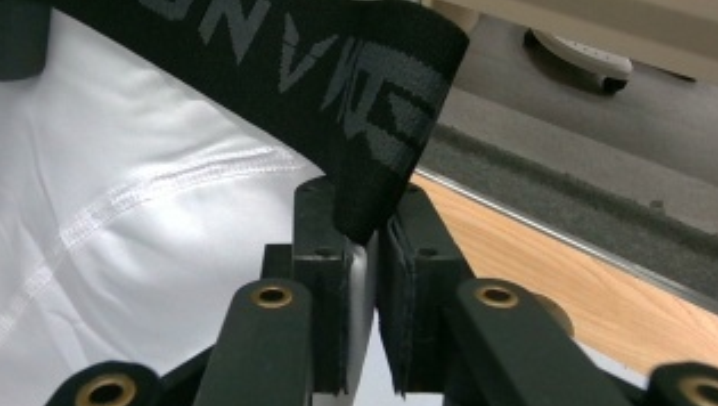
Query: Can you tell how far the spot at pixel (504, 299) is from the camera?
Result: About 7.3cm.
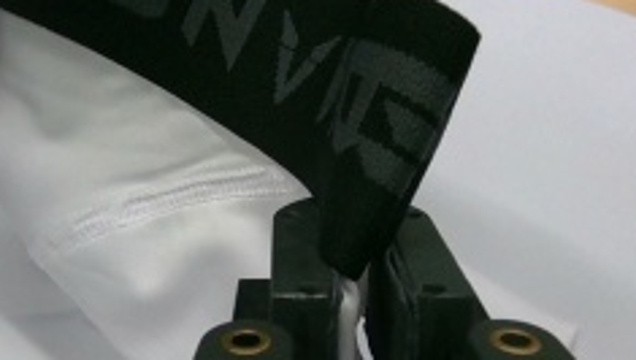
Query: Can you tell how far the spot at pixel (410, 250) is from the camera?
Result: About 8.7cm.
